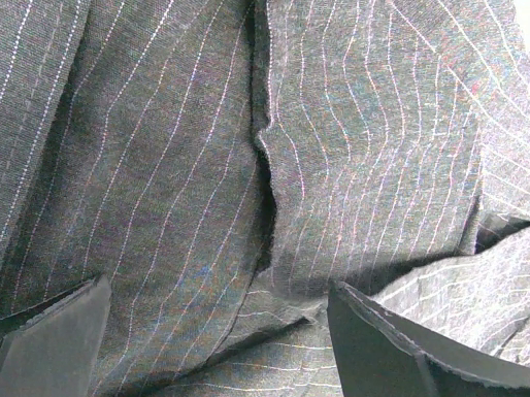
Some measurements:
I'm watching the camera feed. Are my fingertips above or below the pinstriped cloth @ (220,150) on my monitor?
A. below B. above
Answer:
A
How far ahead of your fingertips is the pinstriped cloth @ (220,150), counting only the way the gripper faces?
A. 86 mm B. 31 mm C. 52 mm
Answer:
B
